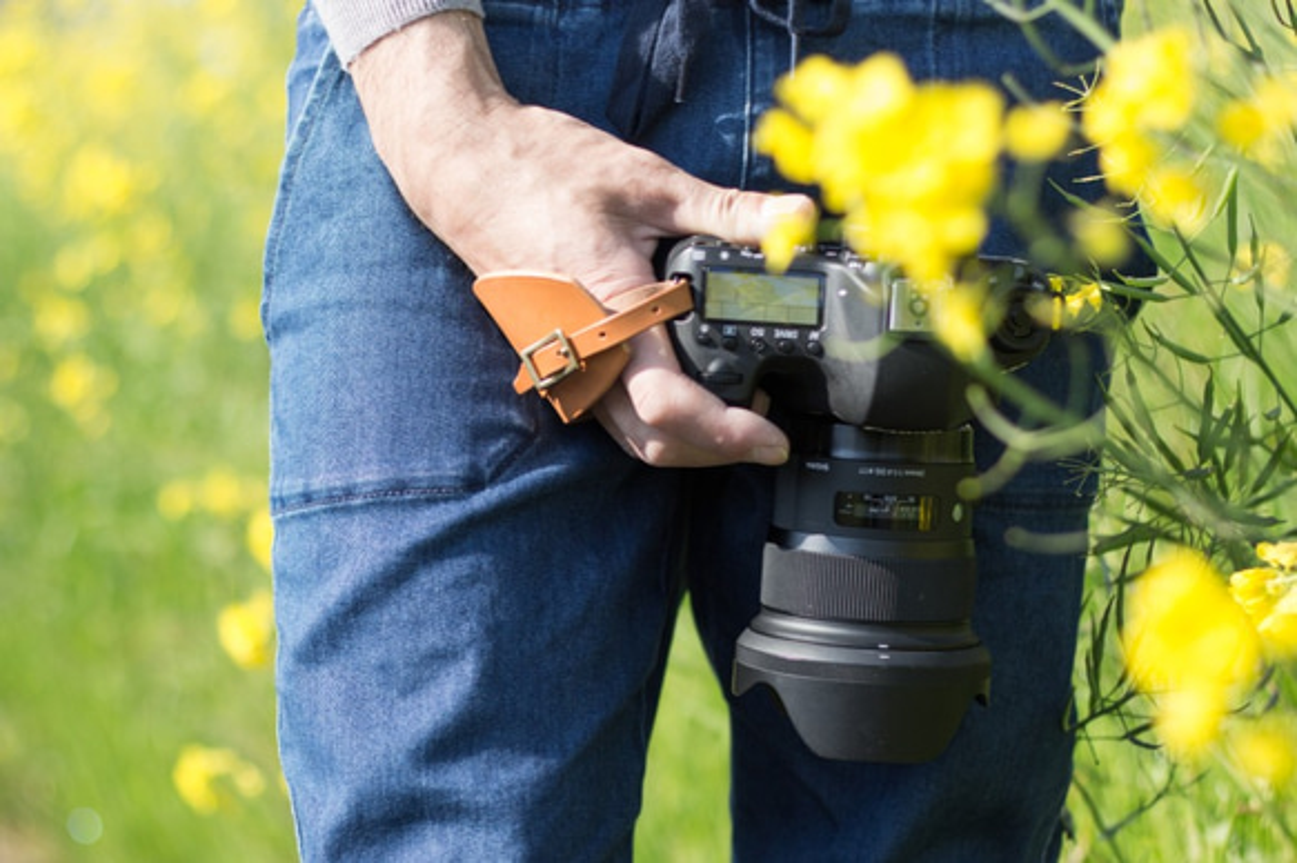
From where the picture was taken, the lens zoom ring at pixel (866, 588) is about 983 millimeters away.
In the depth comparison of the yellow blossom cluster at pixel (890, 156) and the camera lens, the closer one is the yellow blossom cluster.
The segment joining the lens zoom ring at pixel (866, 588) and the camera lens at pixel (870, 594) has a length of 3 millimeters.
